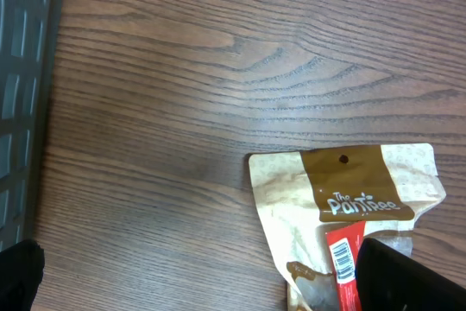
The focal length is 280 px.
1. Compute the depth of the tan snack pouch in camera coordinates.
It's about 22.6 centimetres away.
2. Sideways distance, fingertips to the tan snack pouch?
Should be 10.8 centimetres right.
